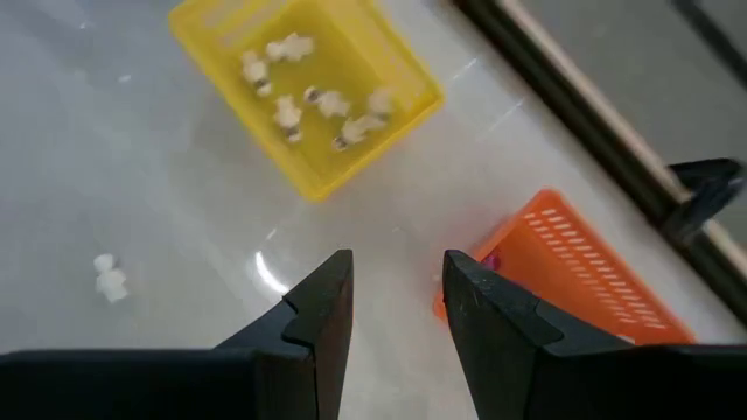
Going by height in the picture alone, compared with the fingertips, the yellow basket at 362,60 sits higher.
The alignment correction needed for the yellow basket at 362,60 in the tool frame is 0.7in left and 2.3in up.
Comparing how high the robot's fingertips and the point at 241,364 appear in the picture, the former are higher.
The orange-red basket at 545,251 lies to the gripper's right.
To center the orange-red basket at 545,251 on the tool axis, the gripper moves 5.0in right and 3.2in down.
